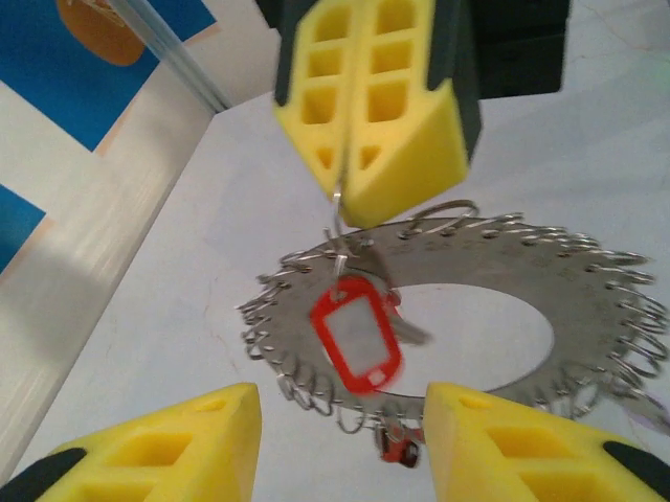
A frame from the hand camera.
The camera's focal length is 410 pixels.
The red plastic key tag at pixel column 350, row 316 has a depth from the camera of 0.123 meters.
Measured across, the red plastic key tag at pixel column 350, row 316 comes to 0.022 meters.
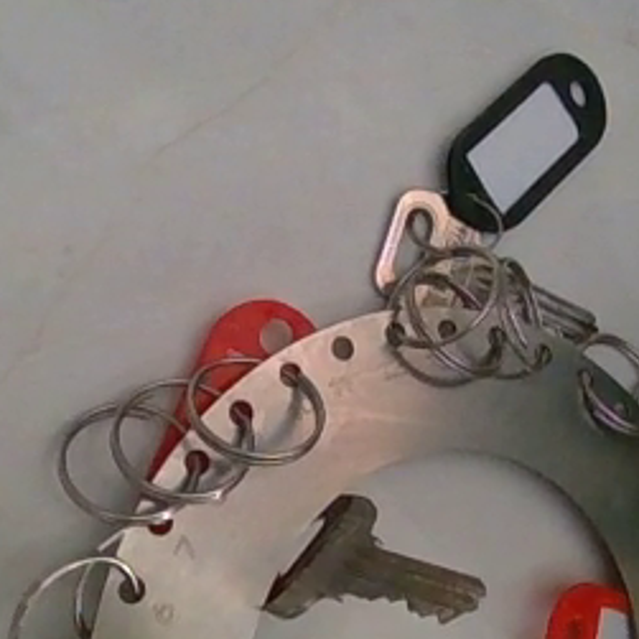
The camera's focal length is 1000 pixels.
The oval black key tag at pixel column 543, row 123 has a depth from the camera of 0.204 meters.
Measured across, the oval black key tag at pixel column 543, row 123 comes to 0.021 meters.
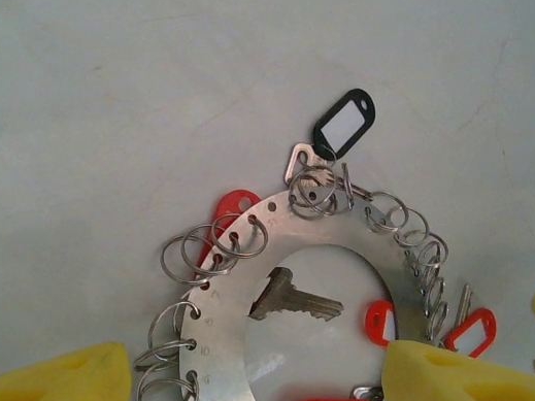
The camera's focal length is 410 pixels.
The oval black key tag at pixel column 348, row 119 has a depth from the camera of 0.205 meters.
